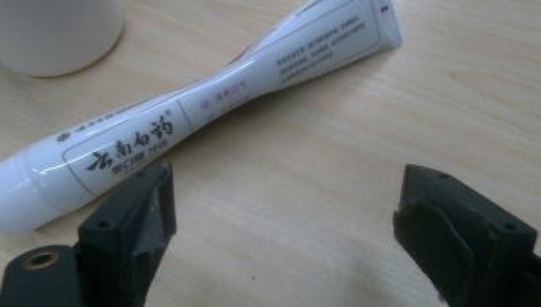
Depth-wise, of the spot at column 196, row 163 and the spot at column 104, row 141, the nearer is the spot at column 104, row 141.
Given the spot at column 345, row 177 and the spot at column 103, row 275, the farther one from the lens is the spot at column 345, row 177.
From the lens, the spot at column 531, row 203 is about 14 cm away.
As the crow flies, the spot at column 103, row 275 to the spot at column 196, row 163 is 9 cm.
